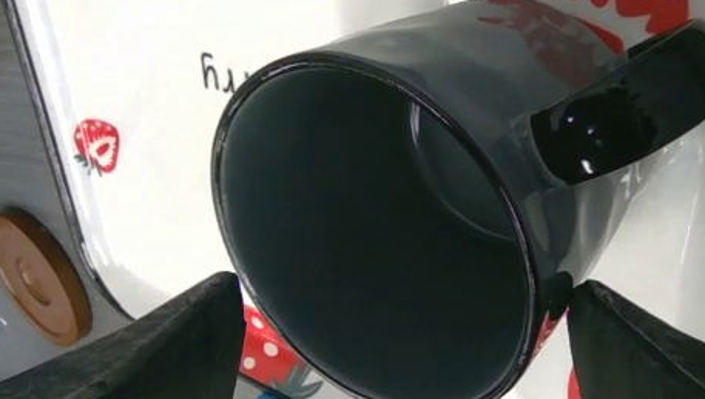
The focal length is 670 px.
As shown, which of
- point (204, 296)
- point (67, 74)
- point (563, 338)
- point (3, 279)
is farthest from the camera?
point (3, 279)

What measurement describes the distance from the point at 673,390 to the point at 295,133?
11.8 centimetres

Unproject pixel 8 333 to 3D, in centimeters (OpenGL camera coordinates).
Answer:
(-30.4, -12.0, -62.0)

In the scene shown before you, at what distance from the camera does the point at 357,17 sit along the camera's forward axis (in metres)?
0.233

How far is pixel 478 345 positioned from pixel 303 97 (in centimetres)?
7.7

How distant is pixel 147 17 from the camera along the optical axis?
0.999 feet

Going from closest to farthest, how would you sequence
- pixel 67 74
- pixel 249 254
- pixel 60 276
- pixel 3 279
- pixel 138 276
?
pixel 249 254, pixel 67 74, pixel 138 276, pixel 60 276, pixel 3 279

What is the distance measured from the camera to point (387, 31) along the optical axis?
148 millimetres

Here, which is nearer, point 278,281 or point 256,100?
point 256,100

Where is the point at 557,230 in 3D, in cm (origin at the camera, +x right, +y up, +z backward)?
(4.0, -0.6, -12.7)

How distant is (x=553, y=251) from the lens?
4.94 inches

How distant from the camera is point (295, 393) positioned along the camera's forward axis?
33.9cm

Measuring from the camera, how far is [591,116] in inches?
4.29

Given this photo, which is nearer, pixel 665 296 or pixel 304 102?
pixel 304 102

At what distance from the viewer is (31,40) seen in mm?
356

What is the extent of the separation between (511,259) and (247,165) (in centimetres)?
8.9

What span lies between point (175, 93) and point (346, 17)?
11.2cm

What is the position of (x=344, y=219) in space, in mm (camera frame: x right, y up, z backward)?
(-2, -6, -202)

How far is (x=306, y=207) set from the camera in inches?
7.54

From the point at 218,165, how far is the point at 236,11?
0.400 feet

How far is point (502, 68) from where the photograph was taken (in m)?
0.137

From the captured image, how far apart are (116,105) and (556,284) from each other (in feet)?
0.912

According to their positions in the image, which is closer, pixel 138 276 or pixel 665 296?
pixel 665 296
